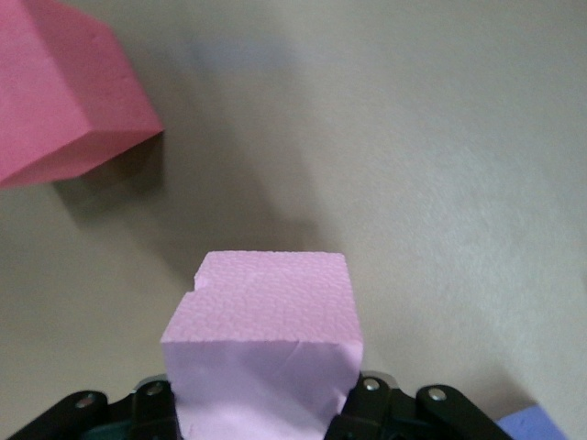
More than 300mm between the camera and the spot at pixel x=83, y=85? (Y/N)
N
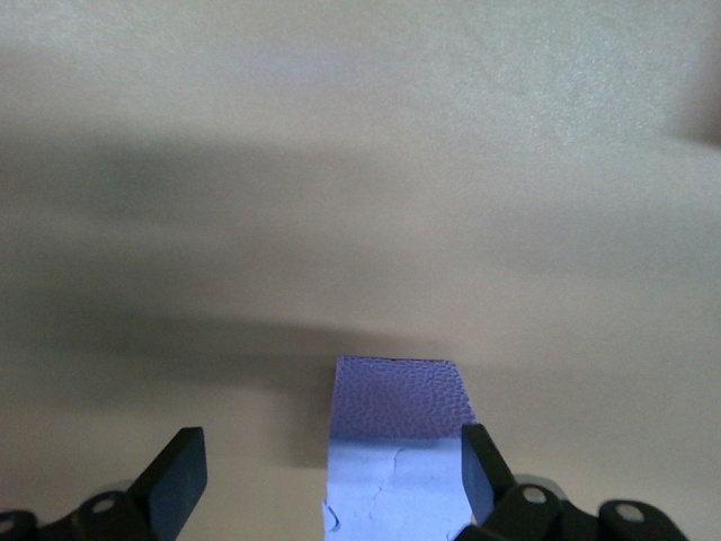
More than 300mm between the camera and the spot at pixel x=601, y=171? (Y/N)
N
